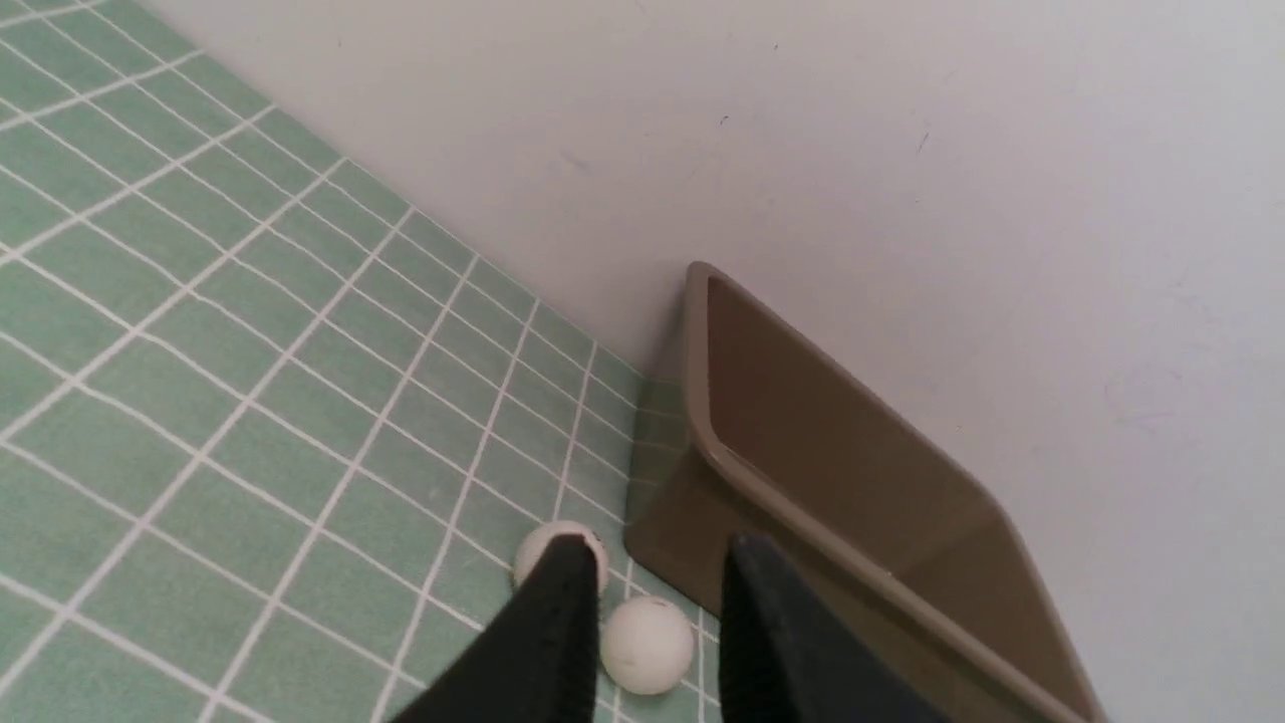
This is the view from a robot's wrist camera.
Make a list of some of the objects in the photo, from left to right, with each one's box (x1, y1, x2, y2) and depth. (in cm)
- white ball: [513, 521, 607, 595]; 37.8 cm
- white ball: [601, 596, 695, 695]; 37.1 cm
- brown box: [624, 263, 1105, 723]; 61.1 cm

